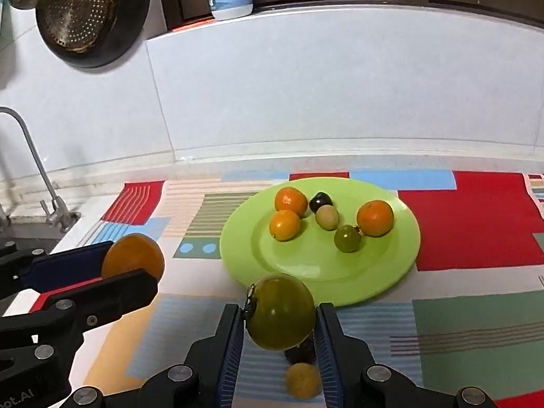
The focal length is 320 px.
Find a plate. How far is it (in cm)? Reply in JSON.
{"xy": [338, 278], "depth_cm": 30.6}
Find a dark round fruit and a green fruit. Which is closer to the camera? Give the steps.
Dark round fruit: at (321, 198), depth ~ 38.2 cm
Green fruit: at (280, 304), depth ~ 10.7 cm
Comparison: 10.7 < 38.2
Closer to the camera: green fruit
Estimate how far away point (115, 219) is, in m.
0.452
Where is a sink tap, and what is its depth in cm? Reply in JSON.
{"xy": [60, 217], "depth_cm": 48.3}
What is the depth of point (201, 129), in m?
0.462
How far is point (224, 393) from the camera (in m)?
0.075
